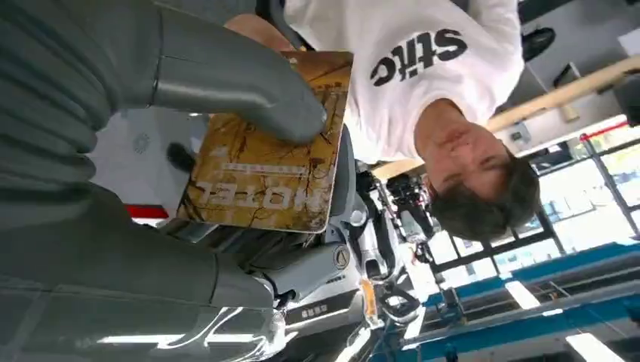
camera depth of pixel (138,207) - 128 cm
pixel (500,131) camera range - 246 cm
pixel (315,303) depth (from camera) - 856 cm
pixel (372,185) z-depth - 212 cm
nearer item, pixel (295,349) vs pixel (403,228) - pixel (403,228)
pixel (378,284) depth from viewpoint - 195 cm
